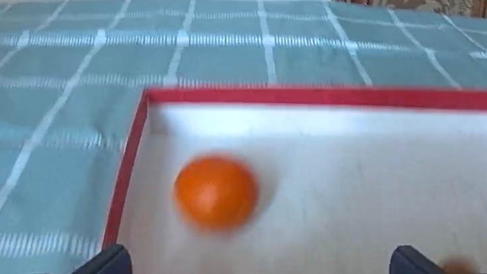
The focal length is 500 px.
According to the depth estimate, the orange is 0.241 meters from the camera.
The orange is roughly 0.045 meters across.
